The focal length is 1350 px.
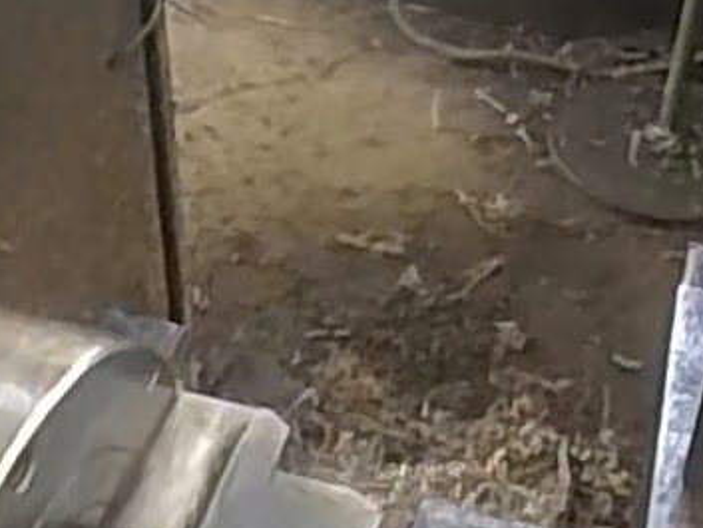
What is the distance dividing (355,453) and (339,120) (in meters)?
0.827

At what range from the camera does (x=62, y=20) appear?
31.07 inches

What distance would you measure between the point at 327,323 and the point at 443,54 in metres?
0.693

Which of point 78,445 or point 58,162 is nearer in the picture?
point 78,445

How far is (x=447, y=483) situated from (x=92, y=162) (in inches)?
31.20

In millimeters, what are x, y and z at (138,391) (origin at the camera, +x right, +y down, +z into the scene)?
(-78, 47, 519)

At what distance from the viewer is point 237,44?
2529 millimetres

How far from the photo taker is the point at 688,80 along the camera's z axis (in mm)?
2305

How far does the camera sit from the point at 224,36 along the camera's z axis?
8.349ft

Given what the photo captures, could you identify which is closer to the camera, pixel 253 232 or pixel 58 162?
pixel 58 162

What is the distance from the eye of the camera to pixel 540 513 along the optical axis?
1.534m

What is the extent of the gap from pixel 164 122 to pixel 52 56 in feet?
0.601

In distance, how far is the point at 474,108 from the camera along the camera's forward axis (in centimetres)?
232.8

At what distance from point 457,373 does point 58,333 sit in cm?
142.8

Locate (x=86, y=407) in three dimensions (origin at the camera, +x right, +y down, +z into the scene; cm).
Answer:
(-8.8, 4.8, 47.3)

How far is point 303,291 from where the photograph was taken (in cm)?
205.2

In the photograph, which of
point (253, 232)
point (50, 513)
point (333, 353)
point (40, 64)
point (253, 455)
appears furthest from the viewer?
point (253, 232)

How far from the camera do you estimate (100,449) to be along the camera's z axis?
1.632 feet

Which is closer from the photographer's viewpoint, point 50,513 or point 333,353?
point 50,513

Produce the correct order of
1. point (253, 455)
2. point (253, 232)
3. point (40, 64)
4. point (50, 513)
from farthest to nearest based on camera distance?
point (253, 232)
point (40, 64)
point (253, 455)
point (50, 513)

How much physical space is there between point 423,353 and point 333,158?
1.552 feet

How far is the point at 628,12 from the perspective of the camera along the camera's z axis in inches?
94.50

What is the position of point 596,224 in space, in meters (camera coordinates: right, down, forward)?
(0.379, -0.061, 2.073)
